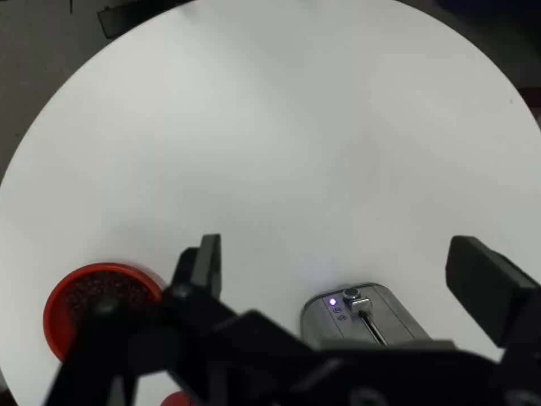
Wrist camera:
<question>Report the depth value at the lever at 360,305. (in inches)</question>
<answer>22.7</answer>
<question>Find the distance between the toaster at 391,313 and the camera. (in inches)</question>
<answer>22.0</answer>
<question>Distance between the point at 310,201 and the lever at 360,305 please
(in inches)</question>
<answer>6.4</answer>
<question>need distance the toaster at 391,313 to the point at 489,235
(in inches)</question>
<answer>8.9</answer>
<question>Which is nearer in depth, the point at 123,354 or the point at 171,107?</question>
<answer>point at 123,354</answer>
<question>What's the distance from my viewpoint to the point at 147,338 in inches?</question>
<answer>4.2</answer>
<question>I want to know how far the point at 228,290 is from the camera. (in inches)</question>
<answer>24.5</answer>
